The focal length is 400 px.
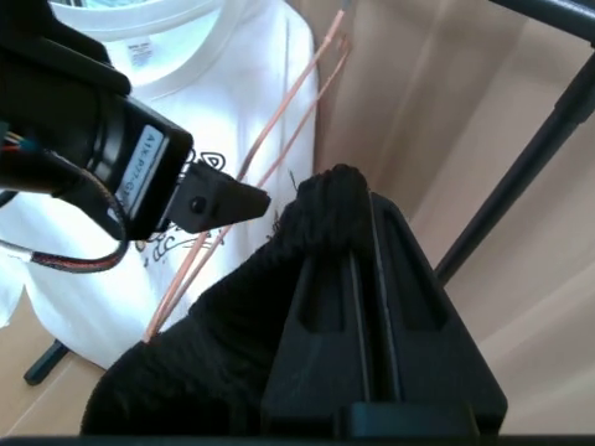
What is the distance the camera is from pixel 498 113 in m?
0.470

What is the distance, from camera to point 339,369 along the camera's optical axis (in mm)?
80

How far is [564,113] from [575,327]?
563 mm

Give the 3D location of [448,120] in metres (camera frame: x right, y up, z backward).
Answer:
(0.200, 0.136, -0.520)

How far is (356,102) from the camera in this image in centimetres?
56.8

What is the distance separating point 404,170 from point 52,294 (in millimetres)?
527

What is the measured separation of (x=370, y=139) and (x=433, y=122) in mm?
106

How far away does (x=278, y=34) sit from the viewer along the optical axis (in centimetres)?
47.0

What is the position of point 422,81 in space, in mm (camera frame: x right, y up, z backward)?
(161, 185, -509)

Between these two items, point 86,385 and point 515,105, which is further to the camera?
point 86,385

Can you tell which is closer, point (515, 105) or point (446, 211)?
point (515, 105)

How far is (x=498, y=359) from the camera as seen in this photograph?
32.49 inches

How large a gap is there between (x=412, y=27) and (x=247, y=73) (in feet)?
0.668

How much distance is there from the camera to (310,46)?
1.625 feet

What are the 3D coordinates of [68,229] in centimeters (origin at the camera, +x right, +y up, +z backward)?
(-29.1, -0.8, -53.2)

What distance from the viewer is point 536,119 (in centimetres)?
44.7

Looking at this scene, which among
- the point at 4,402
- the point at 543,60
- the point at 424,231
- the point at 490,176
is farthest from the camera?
the point at 4,402

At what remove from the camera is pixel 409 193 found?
0.641 metres

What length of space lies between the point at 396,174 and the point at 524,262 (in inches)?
9.91

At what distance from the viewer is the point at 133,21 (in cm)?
39.4

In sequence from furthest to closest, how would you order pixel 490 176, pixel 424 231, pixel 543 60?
pixel 424 231 → pixel 490 176 → pixel 543 60

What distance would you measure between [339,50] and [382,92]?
83 mm

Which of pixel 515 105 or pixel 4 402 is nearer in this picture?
pixel 515 105
